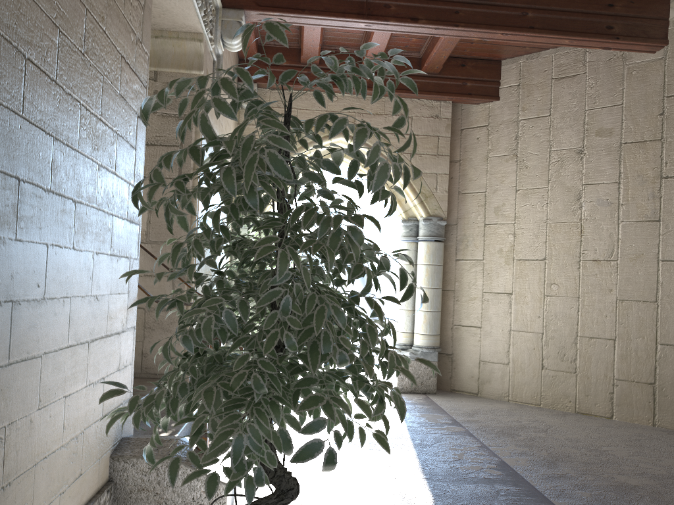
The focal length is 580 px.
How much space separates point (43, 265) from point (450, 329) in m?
4.98

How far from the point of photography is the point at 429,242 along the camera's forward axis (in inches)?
228

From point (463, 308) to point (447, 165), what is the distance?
145 cm

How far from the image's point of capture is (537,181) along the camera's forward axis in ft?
18.0

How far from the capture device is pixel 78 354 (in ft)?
5.61

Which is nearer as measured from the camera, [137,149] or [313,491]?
[137,149]

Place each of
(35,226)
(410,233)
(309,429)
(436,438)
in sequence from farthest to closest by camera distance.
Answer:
(410,233), (436,438), (35,226), (309,429)

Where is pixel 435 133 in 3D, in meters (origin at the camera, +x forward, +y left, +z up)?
(5.84, -0.99, 1.46)

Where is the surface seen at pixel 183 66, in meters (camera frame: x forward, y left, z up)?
(3.60, 0.94, 1.31)

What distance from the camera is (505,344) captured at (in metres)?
5.62

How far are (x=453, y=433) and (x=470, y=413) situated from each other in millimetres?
773

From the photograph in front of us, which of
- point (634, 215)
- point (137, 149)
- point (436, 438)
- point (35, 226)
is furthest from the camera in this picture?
point (634, 215)

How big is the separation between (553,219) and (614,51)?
1526mm

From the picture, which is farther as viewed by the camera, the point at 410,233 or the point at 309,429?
the point at 410,233

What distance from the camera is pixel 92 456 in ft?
6.15

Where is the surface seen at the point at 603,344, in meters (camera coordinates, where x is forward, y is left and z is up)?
(5.04, -2.30, -0.56)

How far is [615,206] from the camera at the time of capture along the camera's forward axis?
5024mm

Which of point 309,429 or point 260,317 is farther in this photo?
point 260,317

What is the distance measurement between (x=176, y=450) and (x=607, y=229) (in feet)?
15.4

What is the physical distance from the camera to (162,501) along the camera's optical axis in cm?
207

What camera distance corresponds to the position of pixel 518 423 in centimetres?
464

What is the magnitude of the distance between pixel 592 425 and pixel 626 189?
201cm

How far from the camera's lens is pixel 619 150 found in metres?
5.02
